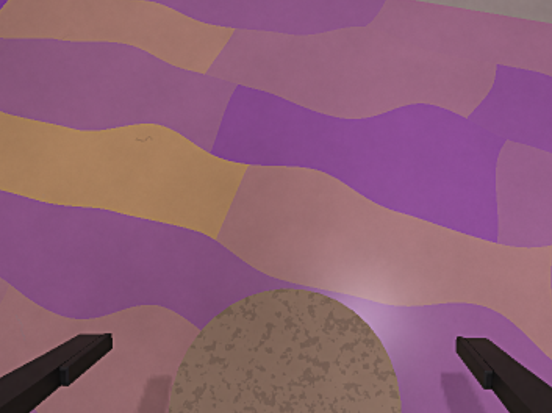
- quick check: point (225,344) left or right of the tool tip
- Left
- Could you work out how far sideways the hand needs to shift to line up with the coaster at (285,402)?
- 0.004 meters left
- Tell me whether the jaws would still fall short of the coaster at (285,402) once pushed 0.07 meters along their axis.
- No
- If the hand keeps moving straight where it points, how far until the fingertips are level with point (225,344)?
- 0.055 meters
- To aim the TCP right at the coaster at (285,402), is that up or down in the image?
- Down
